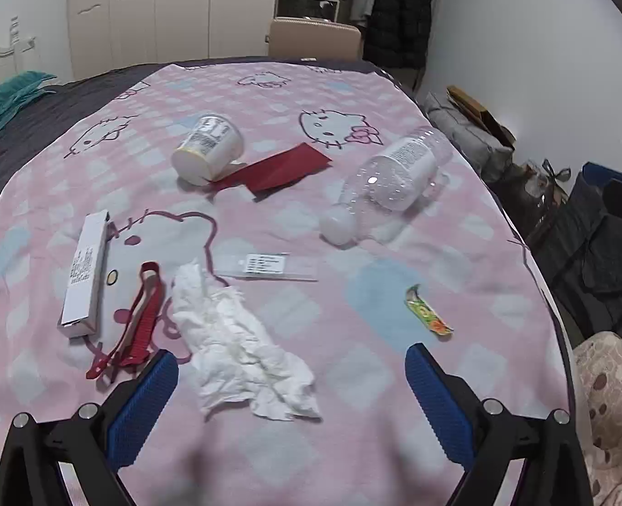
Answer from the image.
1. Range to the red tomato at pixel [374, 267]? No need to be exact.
I can't find the red tomato in this picture.
2. Can you see the crumpled tissue?
yes
3. Report the depth value at the red strap at pixel [148, 318]. No need to be exact.
around 17 cm
4. Does the surface at [232, 52] or the white box at pixel [85, 271] sit farther from the camera?
the surface at [232, 52]
5. Locate a paper cup and estimate the distance from the camera (centimeters).
[208, 148], 25 cm
